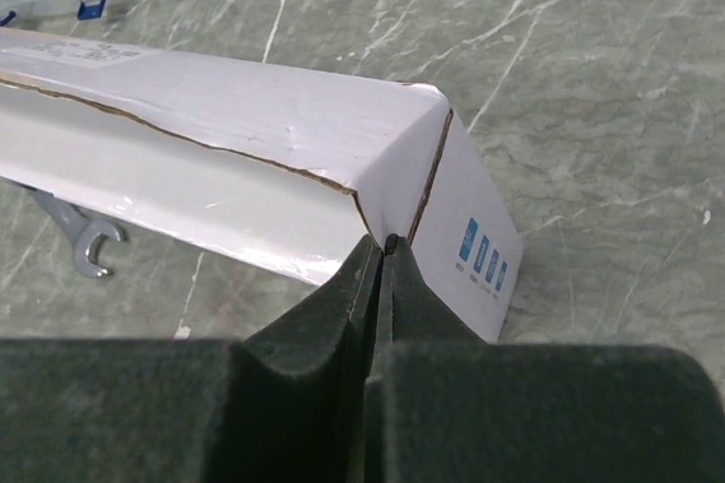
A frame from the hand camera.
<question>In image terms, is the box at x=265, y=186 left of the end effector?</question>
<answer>Yep.</answer>
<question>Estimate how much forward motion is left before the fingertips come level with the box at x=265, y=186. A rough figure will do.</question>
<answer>1in.</answer>
